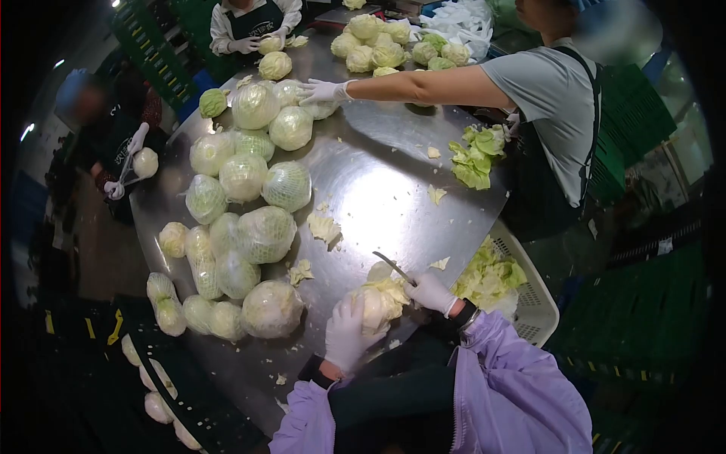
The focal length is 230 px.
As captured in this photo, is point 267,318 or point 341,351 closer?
point 341,351

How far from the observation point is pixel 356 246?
58.9 cm

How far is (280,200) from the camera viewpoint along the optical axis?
0.522 metres

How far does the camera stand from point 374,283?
1.621ft

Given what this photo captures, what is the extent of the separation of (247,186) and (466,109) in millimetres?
756

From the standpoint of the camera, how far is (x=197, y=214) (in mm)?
473

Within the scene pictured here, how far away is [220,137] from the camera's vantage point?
50.3cm

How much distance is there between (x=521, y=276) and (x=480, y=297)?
0.209 meters

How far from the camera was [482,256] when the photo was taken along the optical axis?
0.879m

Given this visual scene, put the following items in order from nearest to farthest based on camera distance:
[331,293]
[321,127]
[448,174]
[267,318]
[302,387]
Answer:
[302,387] < [267,318] < [331,293] < [448,174] < [321,127]

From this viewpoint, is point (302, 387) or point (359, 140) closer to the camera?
point (302, 387)

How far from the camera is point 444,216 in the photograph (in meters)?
0.596

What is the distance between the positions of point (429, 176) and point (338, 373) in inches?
21.14

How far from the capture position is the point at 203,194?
46.8 cm

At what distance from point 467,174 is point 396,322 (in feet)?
1.473

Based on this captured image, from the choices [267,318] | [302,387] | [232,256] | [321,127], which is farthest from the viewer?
[321,127]

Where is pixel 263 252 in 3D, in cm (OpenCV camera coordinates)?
(-23.1, 6.3, 48.4)

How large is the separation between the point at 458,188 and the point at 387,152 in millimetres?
229

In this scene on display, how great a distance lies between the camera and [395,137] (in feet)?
2.194

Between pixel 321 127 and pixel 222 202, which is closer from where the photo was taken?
pixel 222 202

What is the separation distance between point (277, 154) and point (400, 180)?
0.390 meters

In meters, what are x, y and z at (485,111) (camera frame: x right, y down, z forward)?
(0.396, -0.374, 0.634)

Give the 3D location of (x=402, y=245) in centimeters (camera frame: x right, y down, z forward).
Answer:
(9.4, 5.5, 58.5)
